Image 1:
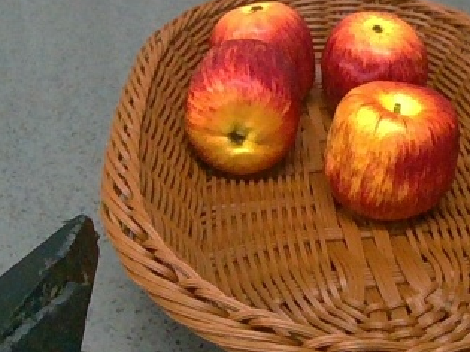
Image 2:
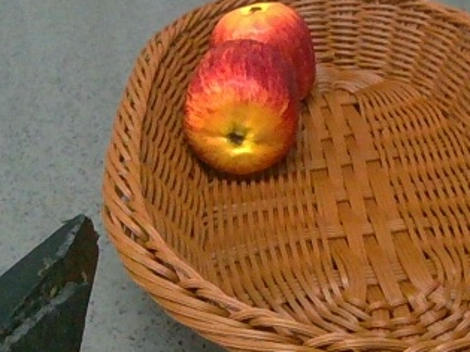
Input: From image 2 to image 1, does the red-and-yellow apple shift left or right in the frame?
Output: right
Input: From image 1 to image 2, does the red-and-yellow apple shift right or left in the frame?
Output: left
